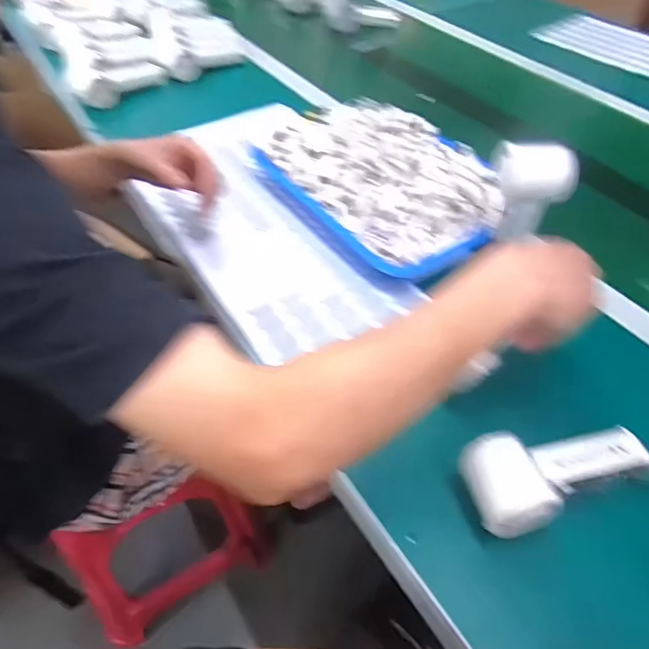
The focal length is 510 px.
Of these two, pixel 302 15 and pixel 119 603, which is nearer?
pixel 119 603

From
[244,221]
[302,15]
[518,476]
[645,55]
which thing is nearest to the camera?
[518,476]

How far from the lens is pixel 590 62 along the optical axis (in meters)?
1.039

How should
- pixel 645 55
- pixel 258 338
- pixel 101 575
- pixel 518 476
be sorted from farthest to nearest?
1. pixel 645 55
2. pixel 101 575
3. pixel 258 338
4. pixel 518 476

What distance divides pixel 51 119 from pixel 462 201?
899 millimetres

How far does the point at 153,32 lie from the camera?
0.966 meters

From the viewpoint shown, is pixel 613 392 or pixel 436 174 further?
pixel 436 174

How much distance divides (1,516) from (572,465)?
58.4cm

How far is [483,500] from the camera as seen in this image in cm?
39.1

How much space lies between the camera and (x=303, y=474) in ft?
1.057

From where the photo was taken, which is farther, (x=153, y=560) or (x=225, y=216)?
(x=153, y=560)

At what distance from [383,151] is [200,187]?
9.87 inches

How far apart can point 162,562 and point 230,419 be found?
2.455ft

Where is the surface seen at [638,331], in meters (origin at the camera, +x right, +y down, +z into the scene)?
(0.356, 0.008, 0.576)

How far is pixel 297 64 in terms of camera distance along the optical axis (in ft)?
3.977

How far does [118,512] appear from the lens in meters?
0.594

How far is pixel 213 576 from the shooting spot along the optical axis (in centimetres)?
96.8

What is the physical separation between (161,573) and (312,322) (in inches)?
25.46

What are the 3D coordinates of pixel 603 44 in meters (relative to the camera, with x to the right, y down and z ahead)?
(0.575, -0.578, 1.049)

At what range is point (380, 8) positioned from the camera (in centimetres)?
108.7

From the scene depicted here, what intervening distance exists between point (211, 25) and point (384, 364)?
37.34 inches

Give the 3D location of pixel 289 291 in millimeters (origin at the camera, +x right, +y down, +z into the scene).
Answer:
(-40, -38, 582)

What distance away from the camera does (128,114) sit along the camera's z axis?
2.999 feet
